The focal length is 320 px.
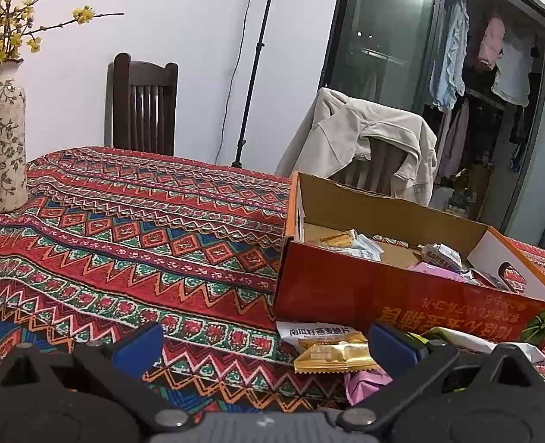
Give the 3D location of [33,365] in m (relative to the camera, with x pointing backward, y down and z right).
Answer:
(-0.064, 0.038, -0.067)

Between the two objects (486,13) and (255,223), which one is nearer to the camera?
(255,223)

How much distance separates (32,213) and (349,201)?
0.417 meters

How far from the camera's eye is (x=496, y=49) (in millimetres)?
1928

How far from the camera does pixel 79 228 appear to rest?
314 millimetres

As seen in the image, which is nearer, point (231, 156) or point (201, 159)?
point (201, 159)

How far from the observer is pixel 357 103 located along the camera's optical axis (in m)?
1.109

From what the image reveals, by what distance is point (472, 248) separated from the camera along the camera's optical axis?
447 mm

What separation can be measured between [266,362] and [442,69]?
2.693 m

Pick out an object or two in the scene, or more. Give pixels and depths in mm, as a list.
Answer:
- flowered vase [1, 139]: 272 mm
- gold packet [332, 357]: 180 mm
- red patterned cloth [106, 234]: 317 mm

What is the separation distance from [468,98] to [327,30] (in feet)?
7.115

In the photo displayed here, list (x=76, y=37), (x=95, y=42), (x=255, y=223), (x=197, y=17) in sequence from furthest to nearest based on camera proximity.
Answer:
1. (x=197, y=17)
2. (x=95, y=42)
3. (x=76, y=37)
4. (x=255, y=223)

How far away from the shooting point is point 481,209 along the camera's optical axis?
133.58 inches

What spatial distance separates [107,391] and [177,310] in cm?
17.9

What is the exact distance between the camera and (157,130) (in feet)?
3.253

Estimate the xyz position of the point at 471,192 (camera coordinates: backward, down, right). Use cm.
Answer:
(-347.5, -40.0, 249.5)

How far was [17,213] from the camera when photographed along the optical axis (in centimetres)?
31.2

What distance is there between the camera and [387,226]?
44.9 centimetres
